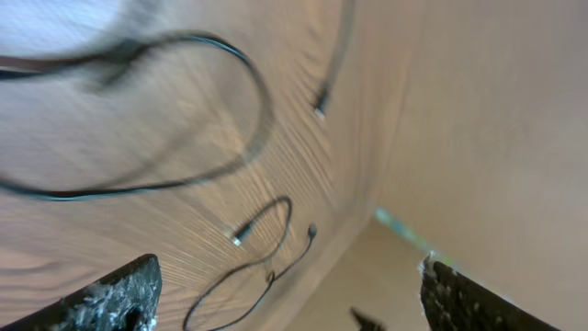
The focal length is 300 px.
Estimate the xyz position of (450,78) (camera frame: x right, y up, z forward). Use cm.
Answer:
(28.3, 15.9, 53.9)

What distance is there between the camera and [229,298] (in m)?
0.503

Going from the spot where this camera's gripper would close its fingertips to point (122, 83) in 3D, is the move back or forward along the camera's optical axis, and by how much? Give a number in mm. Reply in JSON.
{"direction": "forward", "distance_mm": 72}

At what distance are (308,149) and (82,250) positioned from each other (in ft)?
0.886

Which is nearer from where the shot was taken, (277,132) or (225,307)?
(277,132)

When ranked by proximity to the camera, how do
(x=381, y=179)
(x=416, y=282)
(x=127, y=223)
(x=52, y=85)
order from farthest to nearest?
(x=416, y=282), (x=381, y=179), (x=127, y=223), (x=52, y=85)

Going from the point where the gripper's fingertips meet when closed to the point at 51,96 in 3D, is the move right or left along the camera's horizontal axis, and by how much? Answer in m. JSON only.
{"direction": "left", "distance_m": 0.118}

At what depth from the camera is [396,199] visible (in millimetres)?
1111

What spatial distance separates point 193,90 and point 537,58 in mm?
470

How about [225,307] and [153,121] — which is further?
[225,307]

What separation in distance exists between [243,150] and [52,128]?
6.22 inches

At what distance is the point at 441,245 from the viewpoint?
1130 millimetres

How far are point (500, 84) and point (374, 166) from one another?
0.333 metres

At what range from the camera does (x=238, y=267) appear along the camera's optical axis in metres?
0.451

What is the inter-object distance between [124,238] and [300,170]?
0.799ft

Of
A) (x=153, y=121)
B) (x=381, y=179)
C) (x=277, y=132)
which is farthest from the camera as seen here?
(x=381, y=179)

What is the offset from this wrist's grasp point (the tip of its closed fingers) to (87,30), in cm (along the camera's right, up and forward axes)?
(-9.8, 9.8, 4.5)

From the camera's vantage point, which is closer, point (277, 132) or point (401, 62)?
point (277, 132)

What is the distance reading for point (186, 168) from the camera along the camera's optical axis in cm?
24.5

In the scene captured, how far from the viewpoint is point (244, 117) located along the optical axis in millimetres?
266

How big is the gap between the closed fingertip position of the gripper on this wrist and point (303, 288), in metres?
0.964

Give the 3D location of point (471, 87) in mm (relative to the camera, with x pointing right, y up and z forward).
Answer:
(312, 138, 522)

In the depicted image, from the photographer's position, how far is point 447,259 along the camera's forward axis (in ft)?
3.881

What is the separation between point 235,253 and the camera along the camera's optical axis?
1.367 feet

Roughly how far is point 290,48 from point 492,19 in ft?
1.115

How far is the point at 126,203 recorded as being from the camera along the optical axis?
218mm

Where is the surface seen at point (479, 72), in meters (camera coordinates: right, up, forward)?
(0.306, 0.156, 0.491)
